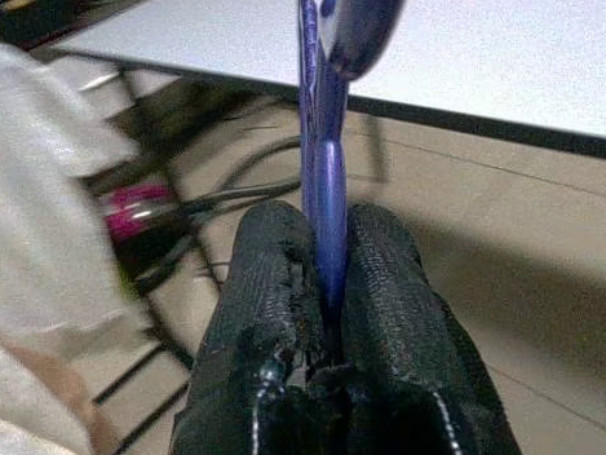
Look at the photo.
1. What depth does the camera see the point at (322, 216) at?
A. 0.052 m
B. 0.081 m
B
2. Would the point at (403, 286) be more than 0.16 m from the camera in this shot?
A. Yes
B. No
B
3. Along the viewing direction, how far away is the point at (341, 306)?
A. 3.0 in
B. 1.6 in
A
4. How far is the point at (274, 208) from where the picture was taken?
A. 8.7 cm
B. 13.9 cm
A
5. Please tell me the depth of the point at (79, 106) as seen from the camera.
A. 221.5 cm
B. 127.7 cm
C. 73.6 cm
C
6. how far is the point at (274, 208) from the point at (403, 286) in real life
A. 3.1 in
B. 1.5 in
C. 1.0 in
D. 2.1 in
C
